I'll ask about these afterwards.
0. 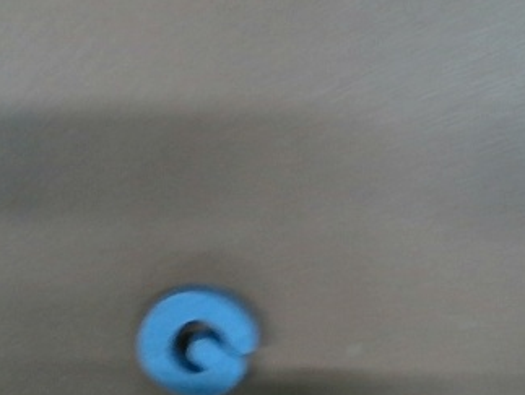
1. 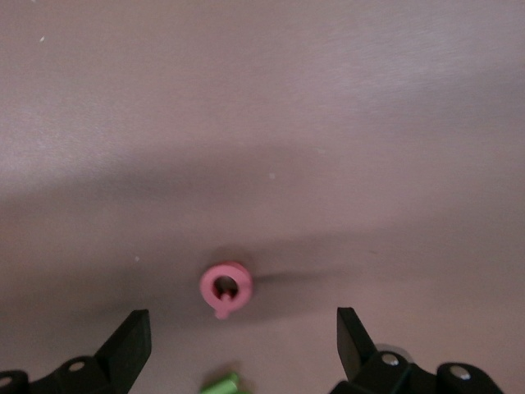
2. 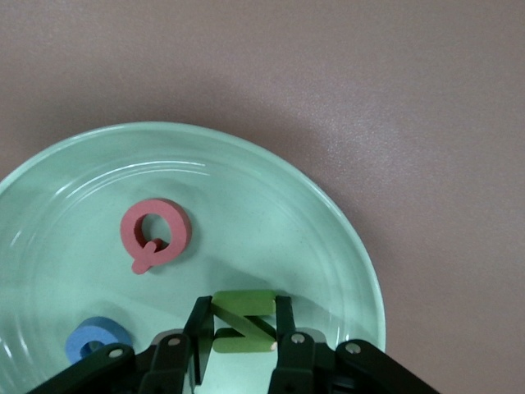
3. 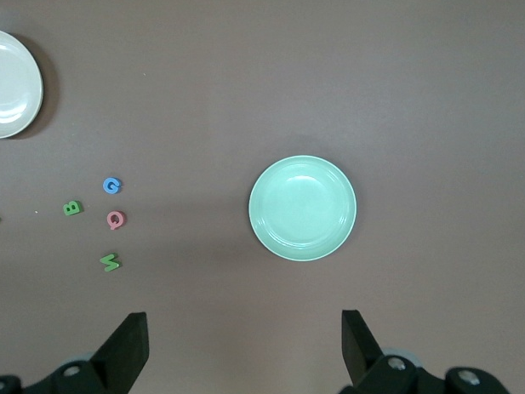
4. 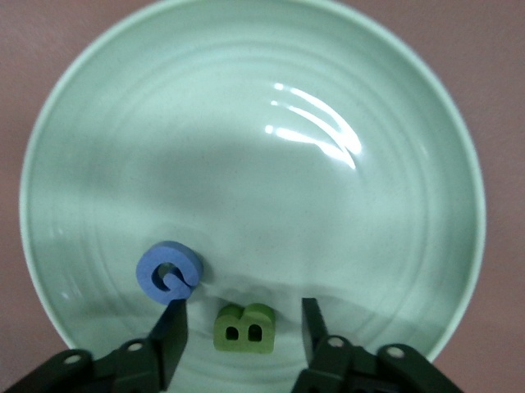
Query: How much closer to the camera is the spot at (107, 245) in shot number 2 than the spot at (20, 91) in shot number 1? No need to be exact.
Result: 3 centimetres
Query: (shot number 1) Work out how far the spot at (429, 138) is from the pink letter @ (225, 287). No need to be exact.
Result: 16 centimetres
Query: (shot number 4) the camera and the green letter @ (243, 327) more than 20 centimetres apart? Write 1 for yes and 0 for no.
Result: 0
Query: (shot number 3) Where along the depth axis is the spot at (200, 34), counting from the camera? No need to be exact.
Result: 60 centimetres
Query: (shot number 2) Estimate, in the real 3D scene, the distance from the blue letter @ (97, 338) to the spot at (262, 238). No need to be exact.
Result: 10 centimetres
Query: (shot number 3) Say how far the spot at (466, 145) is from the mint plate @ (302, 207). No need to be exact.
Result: 32 centimetres
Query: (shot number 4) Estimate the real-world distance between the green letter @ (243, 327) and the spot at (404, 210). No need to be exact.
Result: 9 centimetres
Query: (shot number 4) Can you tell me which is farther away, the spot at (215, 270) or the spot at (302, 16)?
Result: the spot at (215, 270)
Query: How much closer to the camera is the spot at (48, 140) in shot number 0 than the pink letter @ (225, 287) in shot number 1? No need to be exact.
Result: 4 centimetres
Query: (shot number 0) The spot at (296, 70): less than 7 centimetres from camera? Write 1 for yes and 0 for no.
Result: 0
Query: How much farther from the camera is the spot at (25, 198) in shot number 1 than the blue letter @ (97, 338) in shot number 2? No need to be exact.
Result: 4 centimetres
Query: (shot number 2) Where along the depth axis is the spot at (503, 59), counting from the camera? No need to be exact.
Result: 14 centimetres
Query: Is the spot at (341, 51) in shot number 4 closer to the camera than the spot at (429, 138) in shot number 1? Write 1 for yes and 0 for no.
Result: 1
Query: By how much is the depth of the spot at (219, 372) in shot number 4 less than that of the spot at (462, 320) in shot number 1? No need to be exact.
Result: 5 centimetres
